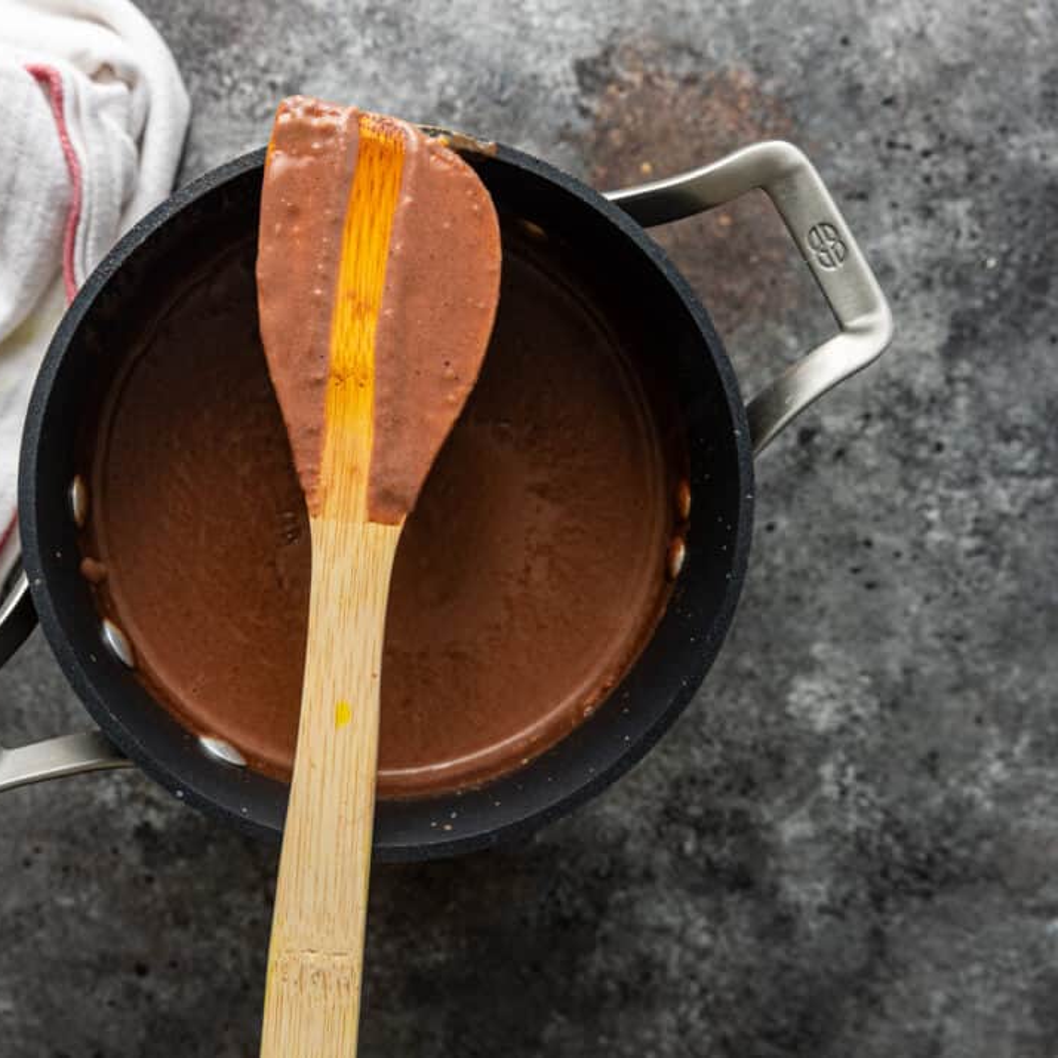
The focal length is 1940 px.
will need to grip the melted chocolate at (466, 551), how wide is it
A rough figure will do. Close to 171 mm.
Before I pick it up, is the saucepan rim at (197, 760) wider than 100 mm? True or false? True
